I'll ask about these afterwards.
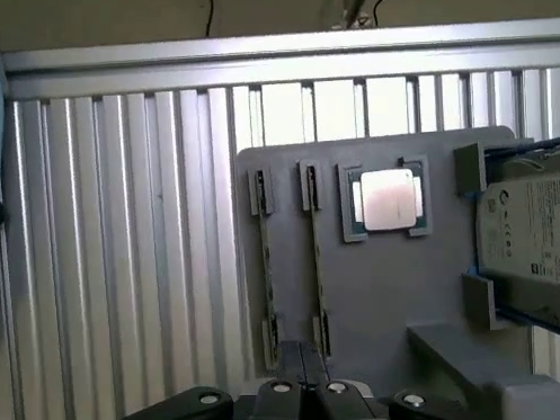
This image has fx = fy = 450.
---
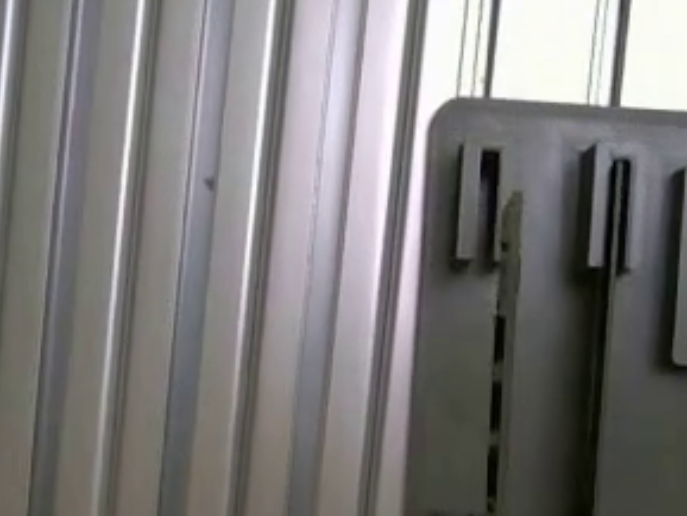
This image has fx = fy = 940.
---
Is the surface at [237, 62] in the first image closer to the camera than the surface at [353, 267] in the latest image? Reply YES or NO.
NO
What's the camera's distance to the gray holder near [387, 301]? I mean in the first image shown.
about 333 millimetres
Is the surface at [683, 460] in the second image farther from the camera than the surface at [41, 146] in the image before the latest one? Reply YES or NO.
NO
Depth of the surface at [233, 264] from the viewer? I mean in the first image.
about 337 millimetres
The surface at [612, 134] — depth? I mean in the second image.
about 275 millimetres
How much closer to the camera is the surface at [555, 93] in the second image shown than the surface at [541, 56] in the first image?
66 millimetres
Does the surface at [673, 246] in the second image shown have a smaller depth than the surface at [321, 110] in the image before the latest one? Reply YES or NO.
YES
